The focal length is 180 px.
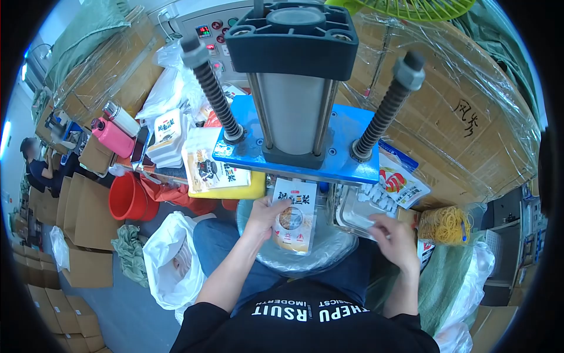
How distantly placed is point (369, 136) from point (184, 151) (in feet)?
1.33

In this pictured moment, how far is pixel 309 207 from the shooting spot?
37.8 centimetres

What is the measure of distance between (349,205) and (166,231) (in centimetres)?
74.9

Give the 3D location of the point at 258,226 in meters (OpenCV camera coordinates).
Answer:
(-0.038, 0.103, 0.341)

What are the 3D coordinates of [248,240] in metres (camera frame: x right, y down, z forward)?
(-0.056, 0.129, 0.329)

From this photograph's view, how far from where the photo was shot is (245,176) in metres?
0.44

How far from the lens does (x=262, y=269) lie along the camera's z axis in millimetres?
476

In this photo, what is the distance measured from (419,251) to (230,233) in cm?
53.9

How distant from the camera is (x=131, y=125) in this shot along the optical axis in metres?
0.54

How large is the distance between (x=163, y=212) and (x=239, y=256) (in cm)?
122.7

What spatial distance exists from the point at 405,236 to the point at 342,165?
0.18m

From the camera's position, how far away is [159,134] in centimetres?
48.8

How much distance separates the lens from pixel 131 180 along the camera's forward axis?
0.93 metres

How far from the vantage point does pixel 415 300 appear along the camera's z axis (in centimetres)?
22.0

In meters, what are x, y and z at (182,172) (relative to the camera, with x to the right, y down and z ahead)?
(-0.292, -0.003, 0.500)

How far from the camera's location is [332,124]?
0.815ft

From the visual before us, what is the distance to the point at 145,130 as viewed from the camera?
0.59m

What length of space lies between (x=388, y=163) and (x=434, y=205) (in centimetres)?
17.6
